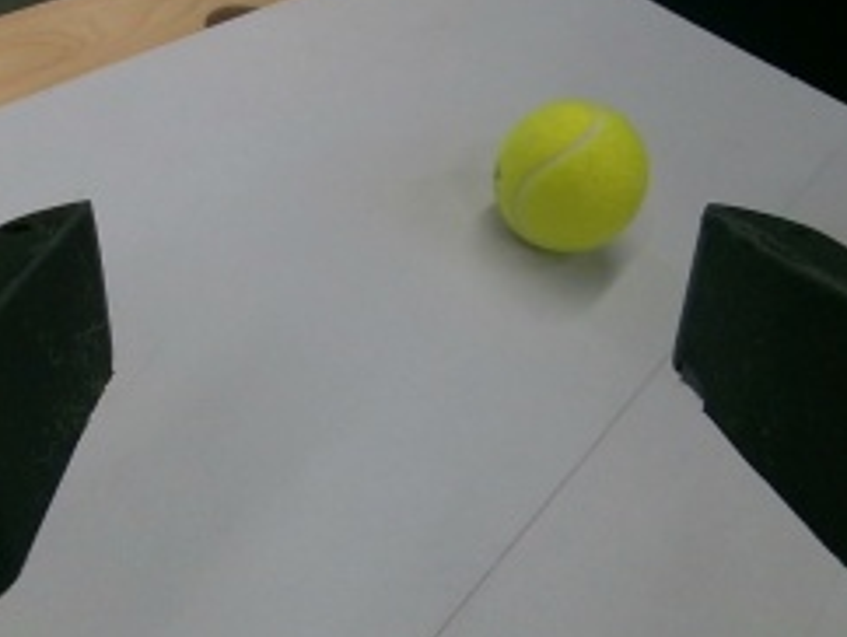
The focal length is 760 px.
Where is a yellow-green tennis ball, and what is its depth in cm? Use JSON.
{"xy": [572, 162], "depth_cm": 31.4}
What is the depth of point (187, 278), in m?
0.314
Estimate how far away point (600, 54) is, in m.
0.486
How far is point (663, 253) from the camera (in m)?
0.373
